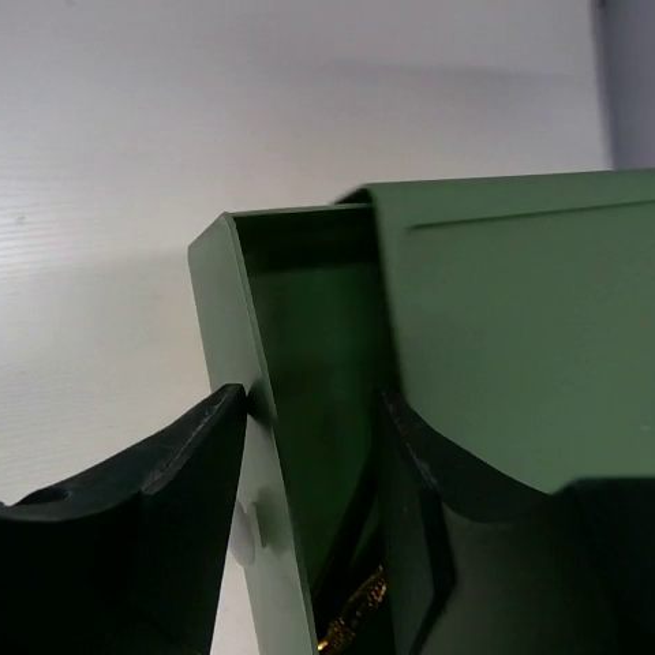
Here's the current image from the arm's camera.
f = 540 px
Question: Is the ajar green drawer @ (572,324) sitting left or right of the fingertips?
Answer: Right

Question: How far must the end effector move forward until its tips are level with the ajar green drawer?
Answer: 1.3 inches

